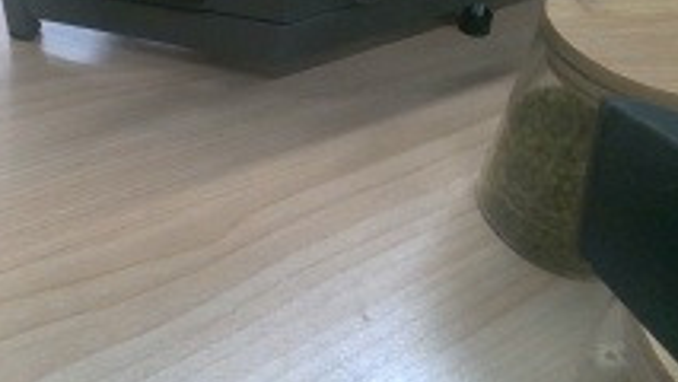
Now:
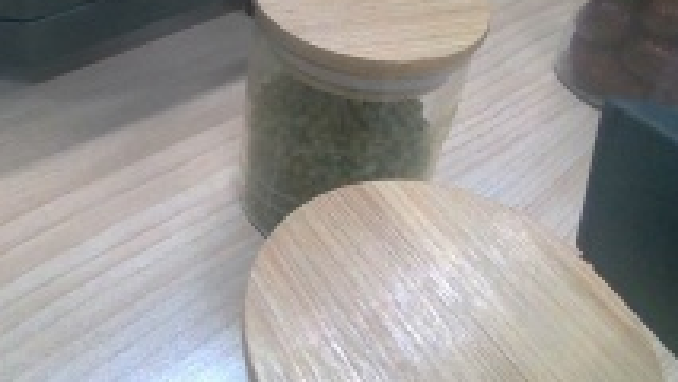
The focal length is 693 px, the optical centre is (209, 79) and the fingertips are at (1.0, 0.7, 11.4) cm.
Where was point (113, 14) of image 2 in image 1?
[354, 22]
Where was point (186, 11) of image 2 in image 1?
[410, 23]
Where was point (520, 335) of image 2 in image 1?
out of view
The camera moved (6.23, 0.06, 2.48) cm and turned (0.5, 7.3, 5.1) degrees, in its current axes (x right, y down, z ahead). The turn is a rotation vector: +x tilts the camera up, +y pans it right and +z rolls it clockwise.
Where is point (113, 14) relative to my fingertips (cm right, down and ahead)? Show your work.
In image 1: (354, 22)
Lens distortion: small
Corrected for the turn = (354, 22) rotated by (-0.5, -7.3, -5.1) degrees = (259, 20)
Disparity in x = 259 - 113 = 146 px
Pixels from centre = 259 - 209 = 50 px
Depth = (focal length · move right - pixels from centre · move ahead) / disparity = (693 · 6.23 - 50 · 2.48) / 146 = (4317.39 - 124) / 146 = 4193.39 / 146 = 28.7 cm
Right of the camera = (x - centre x) · depth / focal length = (113 - 209) · 28.7 / 693 = -4.0 cm
Down from the camera = (y - centre y) · depth / focal length = (14 - 79) · 28.7 / 693 = -2.7 cm
From the fingertips = (right, down, depth) - fingertips = (-4.0, -2.7, 28.7) - (1.0, 0.7, 11.4) = (-5.0, -3.4, 17.3) cm
Between the fingers? no
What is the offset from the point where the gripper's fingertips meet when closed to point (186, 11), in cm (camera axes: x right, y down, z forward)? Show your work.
In image 1: (410, 23)
Lens distortion: small
Corrected for the turn = (410, 23) rotated by (-0.5, -7.3, -5.1) degrees = (312, 17)
Disparity in x = 312 - 186 = 126 px
Pixels from centre = 312 - 209 = 103 px
Depth = (focal length · move right - pixels from centre · move ahead) / disparity = (693 · 6.23 - 103 · 2.48) / 126 = (4317.39 - 255.44) / 126 = 4061.95 / 126 = 32.2 cm
Right of the camera = (x - centre x) · depth / focal length = (186 - 209) · 32.2 / 693 = -1.1 cm
Down from the camera = (y - centre y) · depth / focal length = (11 - 79) · 32.2 / 693 = -3.2 cm
From the fingertips = (right, down, depth) - fingertips = (-1.1, -3.2, 32.2) - (1.0, 0.7, 11.4) = (-2.1, -3.9, 20.8) cm
Between the fingers? no
